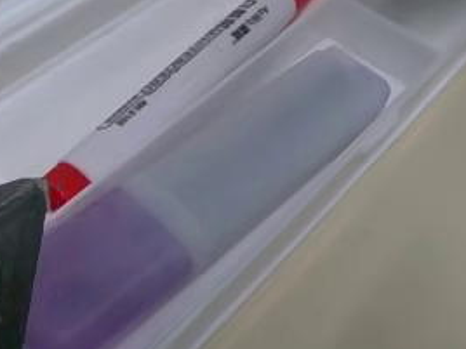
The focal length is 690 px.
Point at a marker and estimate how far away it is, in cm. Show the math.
Location: (242, 35)
Opposite edges: (176, 59), (204, 92)
Span in pixels = √((204 − 176)² + (92 − 59)²) = 43 px
Actual span ≈ 1.2 cm
Depth = focal length × actual span ÷ span in pixels = 690 × 1.2 ÷ 43 = 19.3 cm
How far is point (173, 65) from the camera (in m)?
0.19
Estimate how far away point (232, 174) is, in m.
0.17
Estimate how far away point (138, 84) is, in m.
0.20
